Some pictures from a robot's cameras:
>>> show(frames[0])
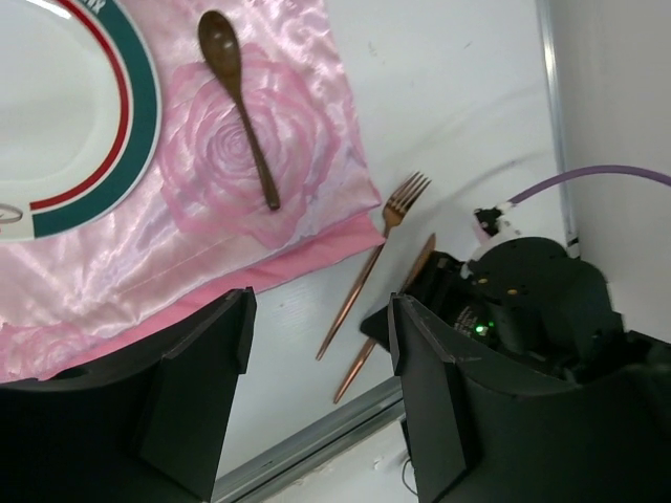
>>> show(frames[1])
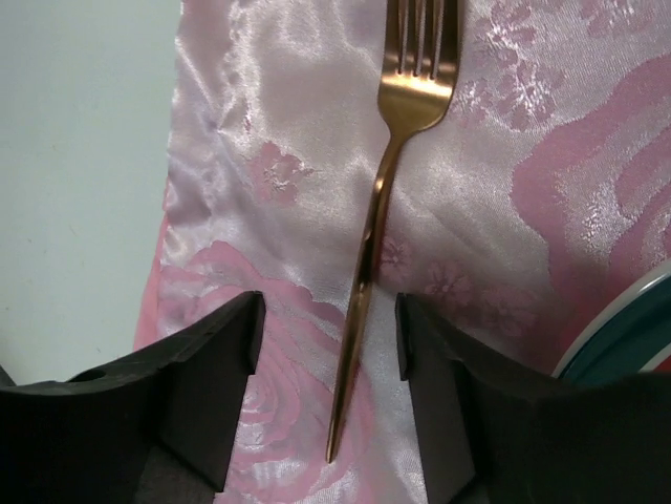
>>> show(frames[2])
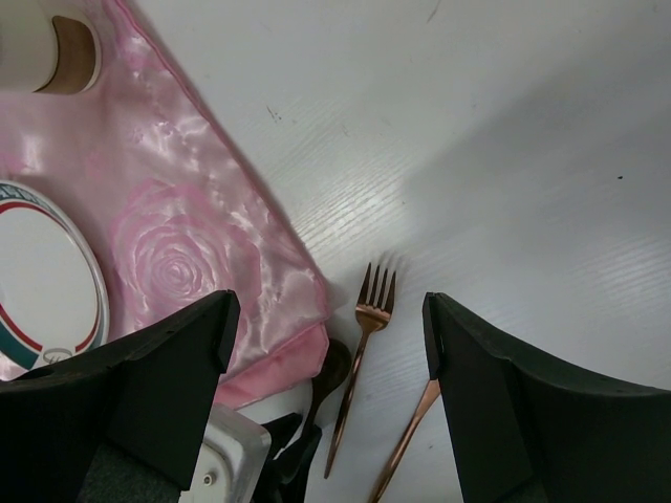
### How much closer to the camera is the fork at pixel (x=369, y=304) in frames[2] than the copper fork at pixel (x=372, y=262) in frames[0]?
12.3 centimeters

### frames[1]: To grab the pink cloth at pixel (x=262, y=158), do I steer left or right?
left

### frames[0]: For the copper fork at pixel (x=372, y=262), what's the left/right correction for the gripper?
4.3 centimeters to the right

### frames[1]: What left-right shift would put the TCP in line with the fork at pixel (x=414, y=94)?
2.7 centimeters to the right

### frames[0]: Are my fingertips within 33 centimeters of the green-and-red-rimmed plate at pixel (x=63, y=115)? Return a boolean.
true

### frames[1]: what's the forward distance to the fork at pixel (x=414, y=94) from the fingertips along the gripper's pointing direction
3.7 centimeters

